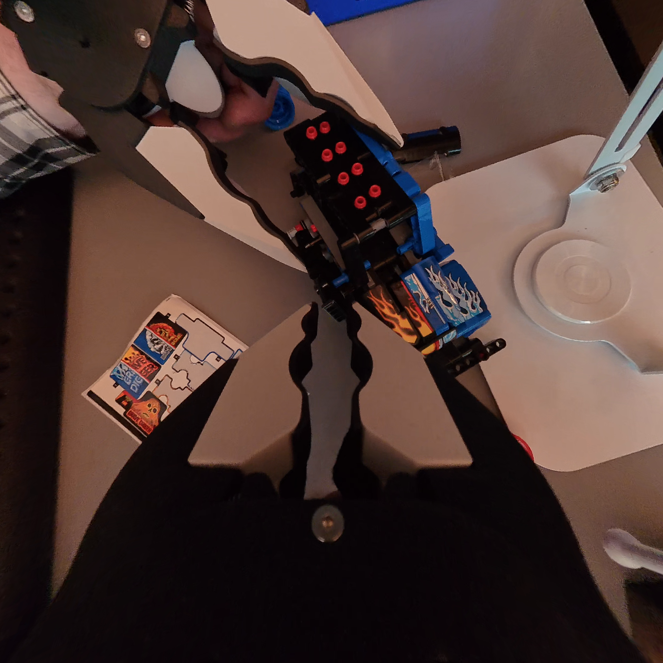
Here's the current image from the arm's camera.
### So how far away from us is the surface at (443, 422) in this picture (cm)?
7.3 centimeters.

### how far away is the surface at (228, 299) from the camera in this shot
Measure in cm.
23.1 centimeters.

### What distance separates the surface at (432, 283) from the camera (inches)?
5.9 inches.

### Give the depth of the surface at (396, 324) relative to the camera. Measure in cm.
14.8 centimeters.

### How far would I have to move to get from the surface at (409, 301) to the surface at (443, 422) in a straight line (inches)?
3.4 inches.

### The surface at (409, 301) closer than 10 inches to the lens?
Yes.

